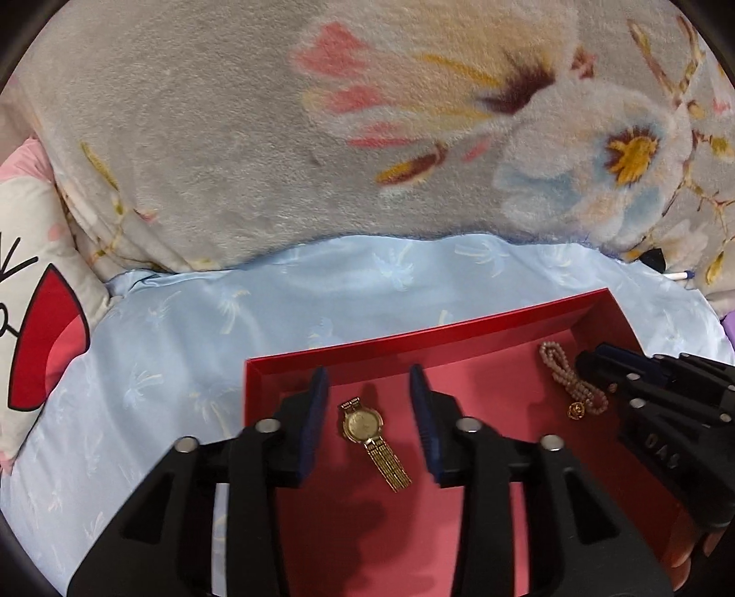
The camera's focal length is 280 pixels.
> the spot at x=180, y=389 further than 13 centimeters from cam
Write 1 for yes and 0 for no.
1
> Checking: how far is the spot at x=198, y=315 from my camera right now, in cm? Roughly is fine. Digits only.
23
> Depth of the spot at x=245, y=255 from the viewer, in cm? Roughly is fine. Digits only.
27
